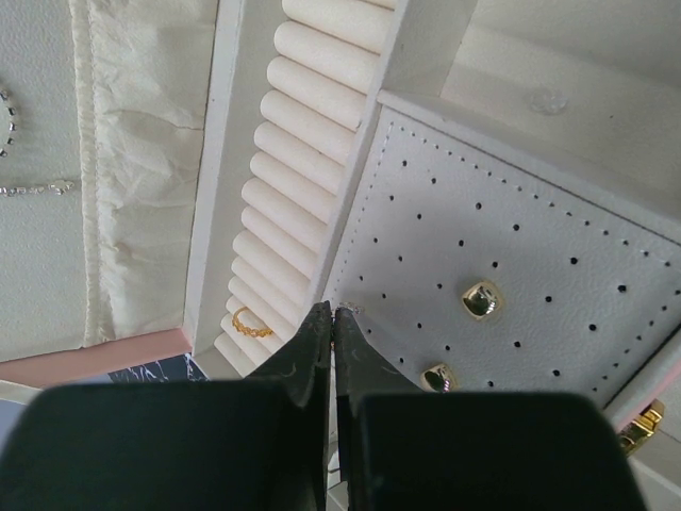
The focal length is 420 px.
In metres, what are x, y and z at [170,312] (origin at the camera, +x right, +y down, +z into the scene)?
(-0.099, 0.031, 0.239)

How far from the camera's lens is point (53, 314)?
0.201 m

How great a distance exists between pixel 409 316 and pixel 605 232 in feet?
0.210

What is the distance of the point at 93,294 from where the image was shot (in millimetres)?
203

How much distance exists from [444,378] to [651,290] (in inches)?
2.50

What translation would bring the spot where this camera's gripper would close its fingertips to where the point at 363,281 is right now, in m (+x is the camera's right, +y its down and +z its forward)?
(0.010, -0.011, 0.002)

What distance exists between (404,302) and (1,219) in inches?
6.41

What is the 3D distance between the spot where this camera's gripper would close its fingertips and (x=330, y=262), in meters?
0.022

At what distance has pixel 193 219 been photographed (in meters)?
0.216

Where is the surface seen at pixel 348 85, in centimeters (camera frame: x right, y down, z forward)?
(0.2, -6.2, 14.7)

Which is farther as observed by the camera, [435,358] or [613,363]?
[435,358]

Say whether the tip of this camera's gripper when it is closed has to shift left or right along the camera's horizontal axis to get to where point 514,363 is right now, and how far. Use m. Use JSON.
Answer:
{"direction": "right", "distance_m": 0.051}

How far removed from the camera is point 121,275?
0.203m

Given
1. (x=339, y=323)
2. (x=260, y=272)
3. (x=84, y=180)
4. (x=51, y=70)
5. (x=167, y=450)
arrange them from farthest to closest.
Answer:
(x=260, y=272)
(x=84, y=180)
(x=51, y=70)
(x=339, y=323)
(x=167, y=450)

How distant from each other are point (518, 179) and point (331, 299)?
8.5cm

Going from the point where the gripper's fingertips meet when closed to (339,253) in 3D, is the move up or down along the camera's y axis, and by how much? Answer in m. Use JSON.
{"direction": "up", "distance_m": 0.021}

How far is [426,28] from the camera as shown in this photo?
126mm

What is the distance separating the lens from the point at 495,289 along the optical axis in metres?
0.117

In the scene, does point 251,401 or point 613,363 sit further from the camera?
point 613,363

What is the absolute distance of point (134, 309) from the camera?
220mm

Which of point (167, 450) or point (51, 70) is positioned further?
point (51, 70)

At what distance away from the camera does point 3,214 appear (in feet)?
0.539

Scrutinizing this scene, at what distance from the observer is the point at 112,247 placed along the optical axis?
193mm

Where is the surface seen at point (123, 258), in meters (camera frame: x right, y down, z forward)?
(-0.105, -0.001, 0.199)

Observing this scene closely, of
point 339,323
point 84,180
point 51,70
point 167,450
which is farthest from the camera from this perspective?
point 84,180

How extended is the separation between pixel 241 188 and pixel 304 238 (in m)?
0.043

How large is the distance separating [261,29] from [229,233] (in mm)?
93
